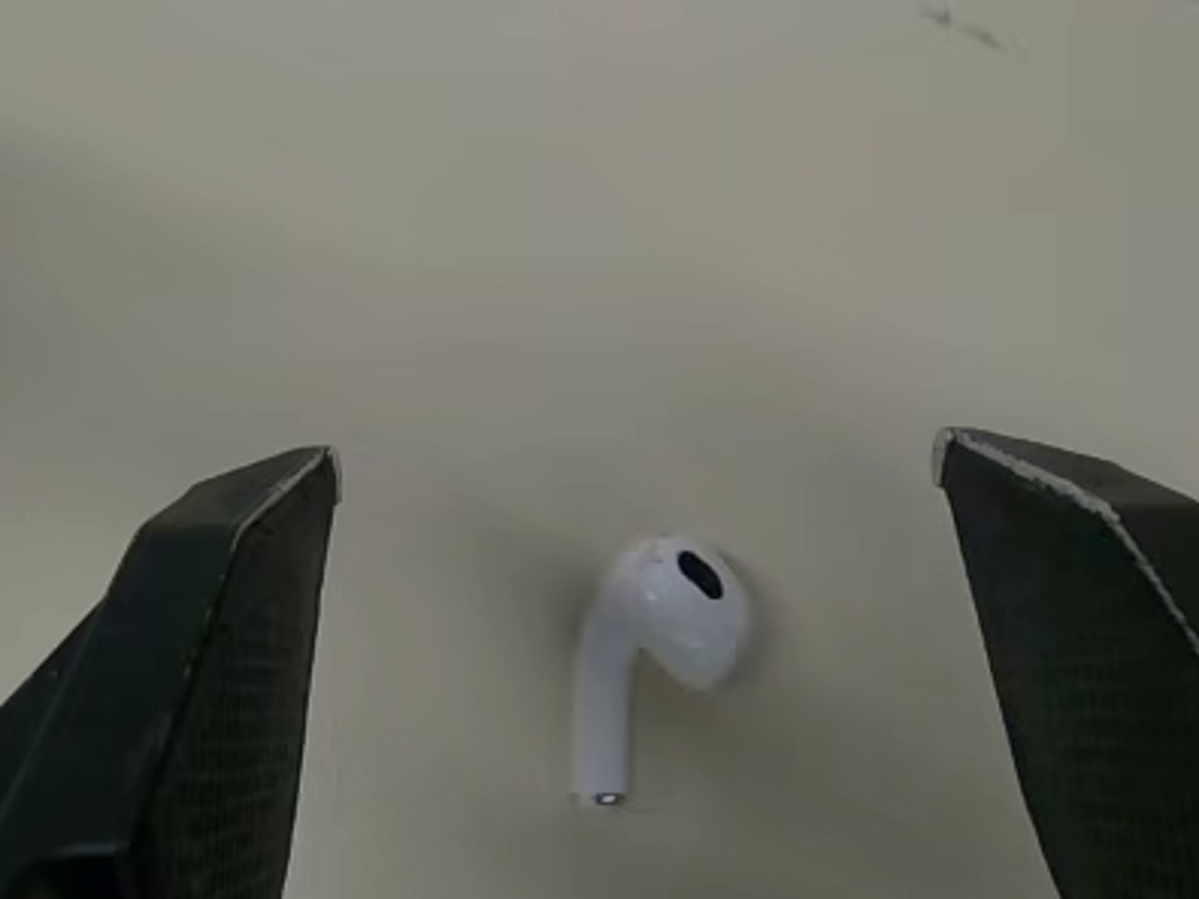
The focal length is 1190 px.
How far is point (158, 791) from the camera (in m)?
0.060
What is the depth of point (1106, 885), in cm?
7.3
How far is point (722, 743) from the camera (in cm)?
12.7
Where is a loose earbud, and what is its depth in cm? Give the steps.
Pixel: (661, 634)
Edges: (572, 733), (723, 559)
Apparent size = √((723 − 572)² + (733 − 559)²) = 230 px
True size ≈ 2.6 cm
Distance = focal length × true size / apparent size = 1190 × 2.6 / 230 = 13.5 cm
